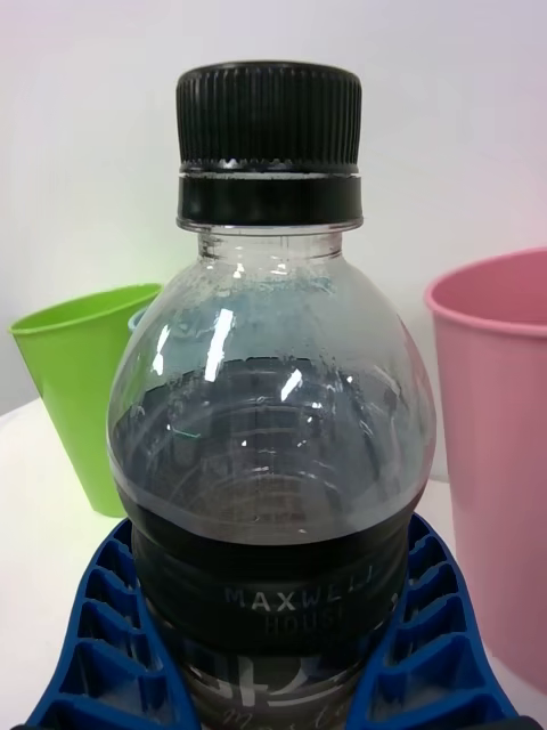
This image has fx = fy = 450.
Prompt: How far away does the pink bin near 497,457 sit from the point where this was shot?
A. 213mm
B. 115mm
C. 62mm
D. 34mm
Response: A

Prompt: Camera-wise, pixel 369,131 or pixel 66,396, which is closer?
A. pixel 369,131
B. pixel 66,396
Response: A

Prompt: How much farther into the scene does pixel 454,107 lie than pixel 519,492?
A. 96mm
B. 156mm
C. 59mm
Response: A

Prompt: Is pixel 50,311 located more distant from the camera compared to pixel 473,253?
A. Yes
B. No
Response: A

